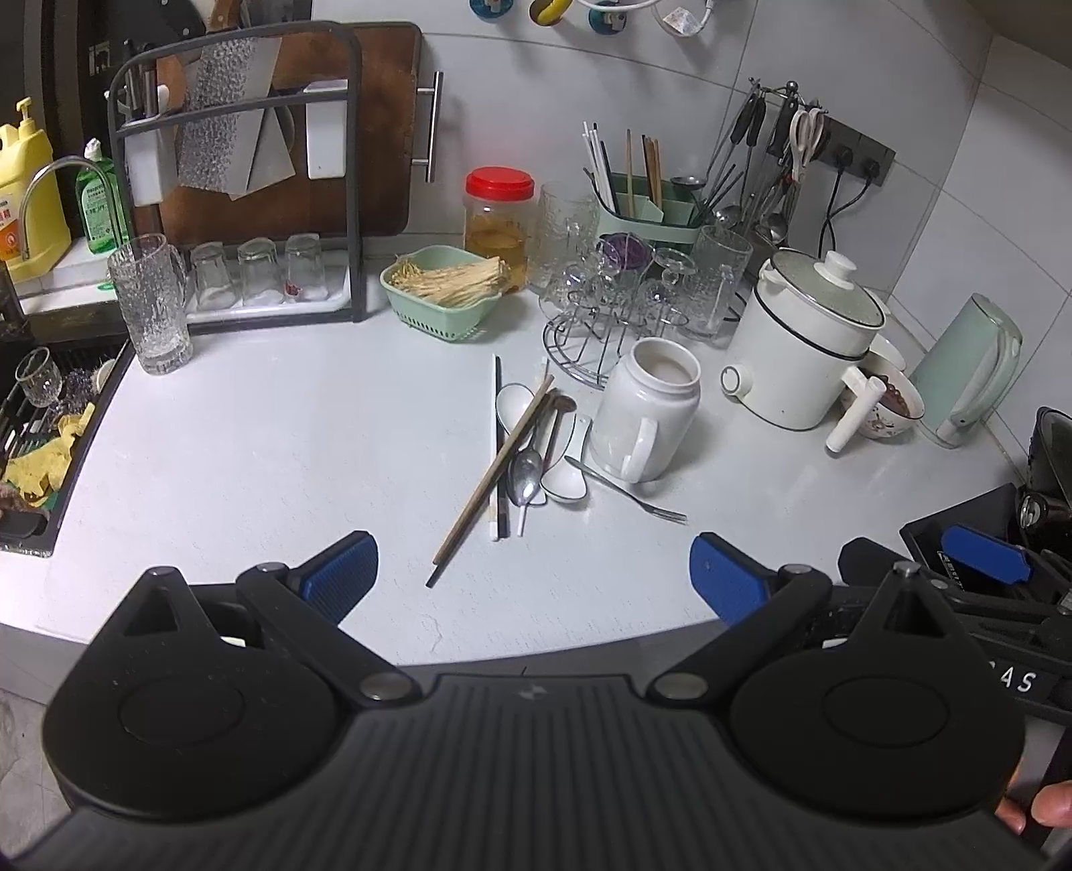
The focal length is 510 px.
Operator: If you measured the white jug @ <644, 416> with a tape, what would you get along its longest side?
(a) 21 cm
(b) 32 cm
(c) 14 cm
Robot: (c) 14 cm
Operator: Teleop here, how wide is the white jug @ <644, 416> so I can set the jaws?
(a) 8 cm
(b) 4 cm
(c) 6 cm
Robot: (a) 8 cm
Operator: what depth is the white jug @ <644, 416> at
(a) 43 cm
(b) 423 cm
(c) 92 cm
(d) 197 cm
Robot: (a) 43 cm
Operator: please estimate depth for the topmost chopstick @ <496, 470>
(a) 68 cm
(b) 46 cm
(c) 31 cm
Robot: (b) 46 cm
